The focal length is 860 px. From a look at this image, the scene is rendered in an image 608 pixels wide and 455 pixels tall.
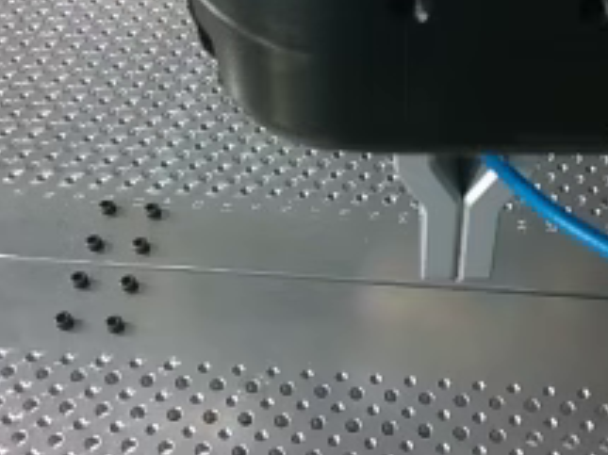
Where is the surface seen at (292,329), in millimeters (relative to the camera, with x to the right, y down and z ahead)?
(-7, 61, 521)

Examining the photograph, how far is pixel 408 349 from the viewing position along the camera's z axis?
1.663 ft

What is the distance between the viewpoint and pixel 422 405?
0.48 metres

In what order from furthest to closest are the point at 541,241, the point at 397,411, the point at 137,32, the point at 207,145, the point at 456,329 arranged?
the point at 137,32 → the point at 207,145 → the point at 541,241 → the point at 456,329 → the point at 397,411

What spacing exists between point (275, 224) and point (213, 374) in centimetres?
11.7

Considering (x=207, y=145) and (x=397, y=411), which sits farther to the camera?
(x=207, y=145)

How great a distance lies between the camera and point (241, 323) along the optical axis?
0.53 m

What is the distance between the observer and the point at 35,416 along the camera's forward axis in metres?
0.50

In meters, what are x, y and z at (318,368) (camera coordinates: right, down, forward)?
(0.008, 0.082, 0.503)

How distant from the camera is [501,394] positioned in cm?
48.3

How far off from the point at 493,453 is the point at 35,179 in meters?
0.36

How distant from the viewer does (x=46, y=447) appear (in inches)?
19.05

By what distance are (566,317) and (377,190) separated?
157mm

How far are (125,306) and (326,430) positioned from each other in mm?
151

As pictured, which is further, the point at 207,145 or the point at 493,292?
the point at 207,145

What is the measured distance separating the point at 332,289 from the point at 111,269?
14.0 cm

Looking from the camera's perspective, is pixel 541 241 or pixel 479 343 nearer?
pixel 479 343

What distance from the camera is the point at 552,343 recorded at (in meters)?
0.50

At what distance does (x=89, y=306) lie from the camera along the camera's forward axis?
1.778ft

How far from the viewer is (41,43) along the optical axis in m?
0.71

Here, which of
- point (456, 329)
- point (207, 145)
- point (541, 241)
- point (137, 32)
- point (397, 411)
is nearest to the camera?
point (397, 411)

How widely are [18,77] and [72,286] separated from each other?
214 millimetres

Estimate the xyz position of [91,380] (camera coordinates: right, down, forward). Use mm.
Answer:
(-120, 87, 509)
